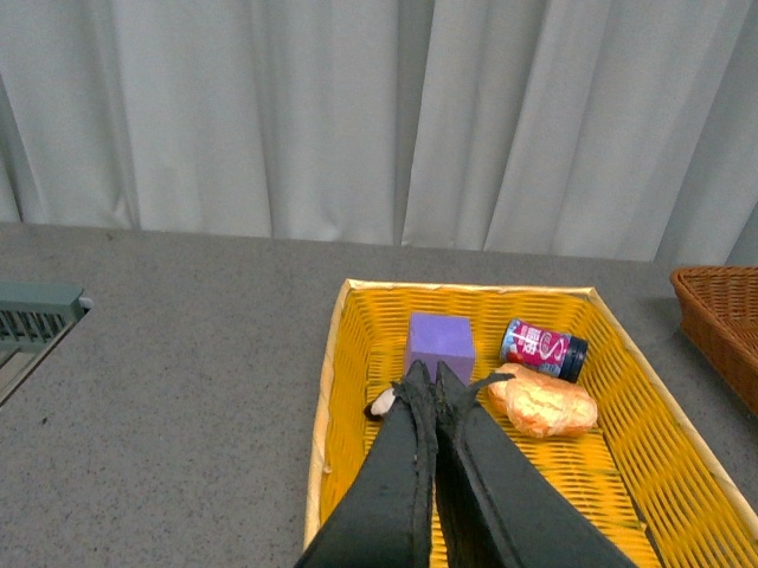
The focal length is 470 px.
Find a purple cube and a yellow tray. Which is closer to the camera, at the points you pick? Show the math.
Purple cube: pixel (441, 343), depth ~ 43.0 cm
Yellow tray: pixel (333, 392), depth ~ 38.6 cm
Comparison: 38.6 < 43.0
Closer to the camera: yellow tray
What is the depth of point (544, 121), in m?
0.602
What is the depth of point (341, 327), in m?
0.461
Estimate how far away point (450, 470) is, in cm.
8.0
